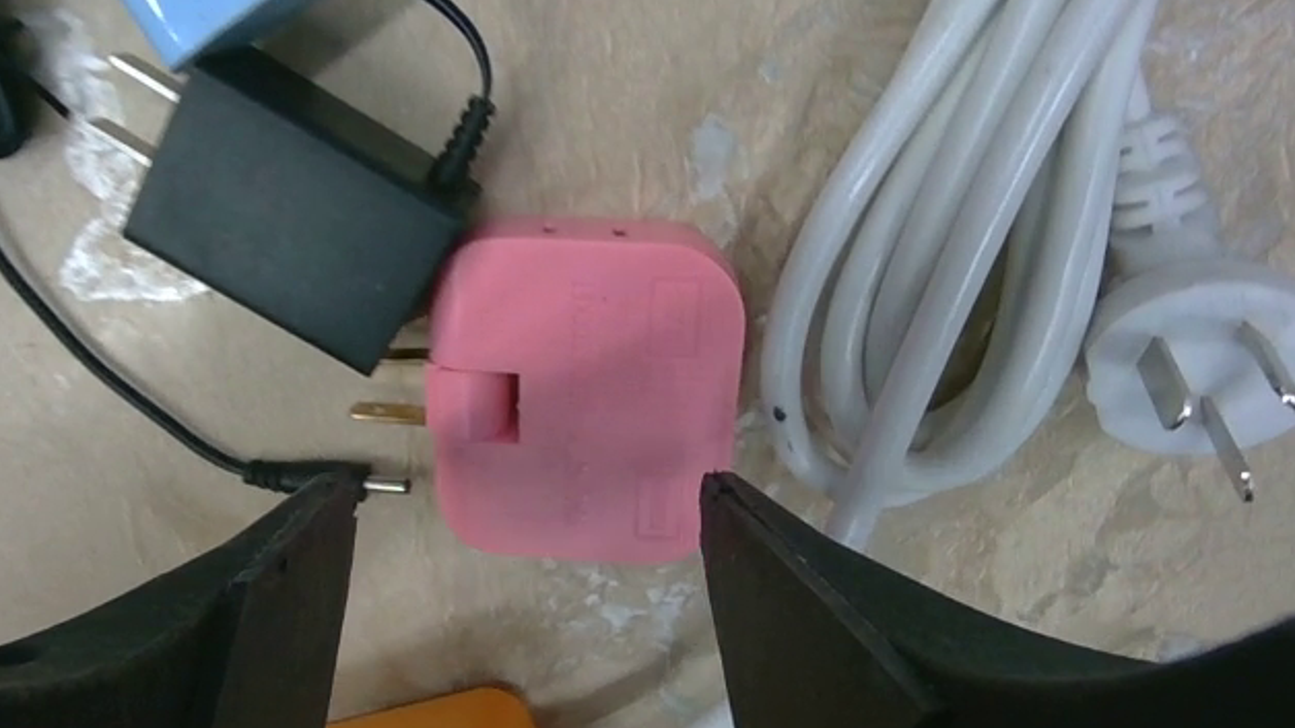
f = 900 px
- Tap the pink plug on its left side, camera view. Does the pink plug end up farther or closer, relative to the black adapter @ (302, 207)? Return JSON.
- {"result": "farther"}
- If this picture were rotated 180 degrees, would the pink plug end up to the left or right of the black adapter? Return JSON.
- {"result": "left"}
